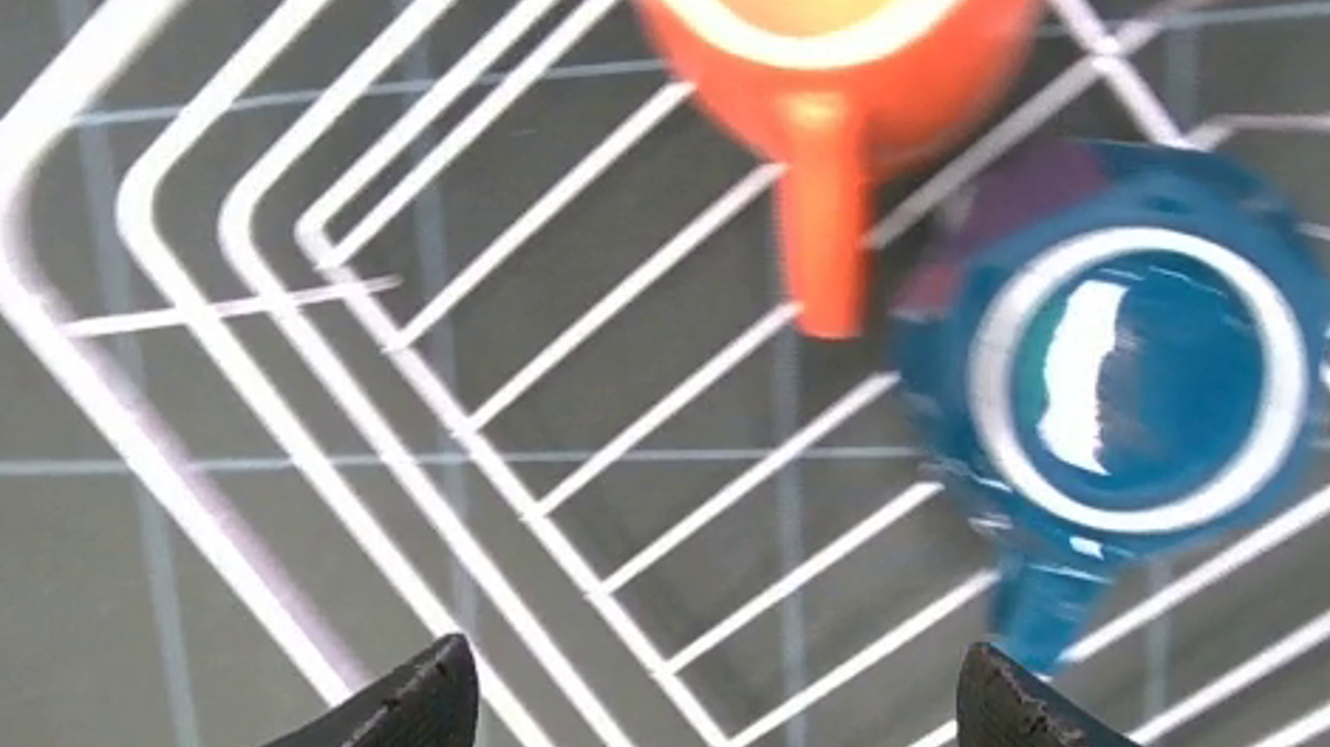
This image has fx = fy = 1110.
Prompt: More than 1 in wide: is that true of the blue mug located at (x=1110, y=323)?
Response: yes

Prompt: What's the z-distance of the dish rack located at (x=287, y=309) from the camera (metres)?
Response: around 0.337 m

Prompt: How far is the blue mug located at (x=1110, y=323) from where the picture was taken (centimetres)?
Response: around 16.9 cm

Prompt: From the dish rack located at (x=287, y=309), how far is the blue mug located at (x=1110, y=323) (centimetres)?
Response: around 25.9 cm

